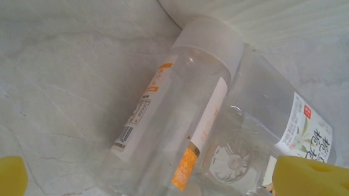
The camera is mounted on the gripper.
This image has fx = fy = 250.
[request] from the fingertips, is the orange-labelled bottle at x=182, y=119 under 4 cm away
Return a boolean.
[reply] False
